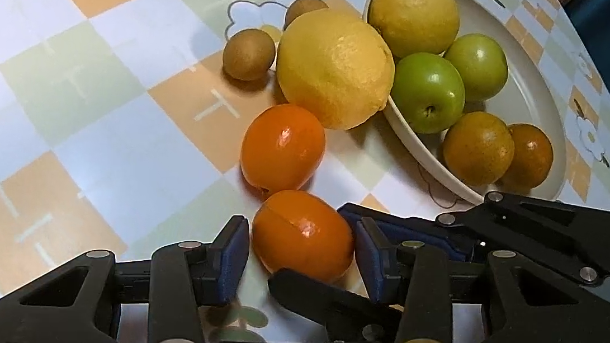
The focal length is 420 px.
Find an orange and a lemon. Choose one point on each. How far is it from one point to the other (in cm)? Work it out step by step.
Orange: at (282, 146), depth: about 17.5 cm
Lemon: at (335, 66), depth: about 18.3 cm
Difference across the image: about 4.2 cm
Depth difference = 18.3 - 17.5 = 0.8 cm
Distance = sqrt(difference across the image^2 + depth difference^2) = sqrt(4.2^2 + 0.8^2) = 4.3 cm
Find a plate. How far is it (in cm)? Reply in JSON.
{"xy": [525, 99], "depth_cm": 32.0}
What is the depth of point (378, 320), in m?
0.118
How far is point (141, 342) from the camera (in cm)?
13.3
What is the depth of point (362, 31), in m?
0.189
